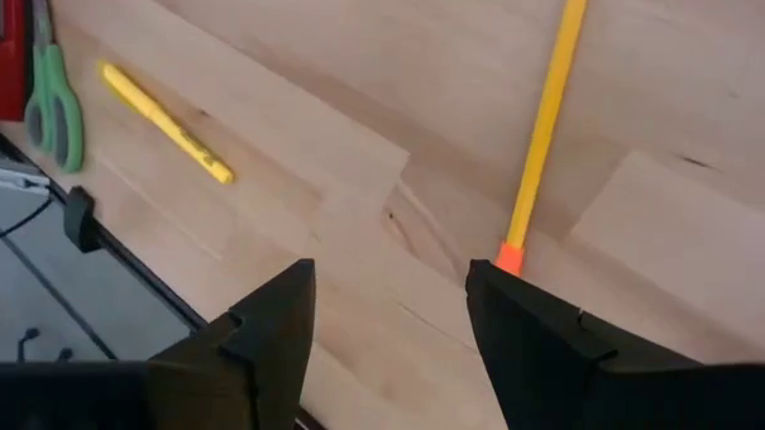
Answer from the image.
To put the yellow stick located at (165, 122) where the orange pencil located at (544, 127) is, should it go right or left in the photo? right
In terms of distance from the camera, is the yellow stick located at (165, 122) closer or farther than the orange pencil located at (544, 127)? farther
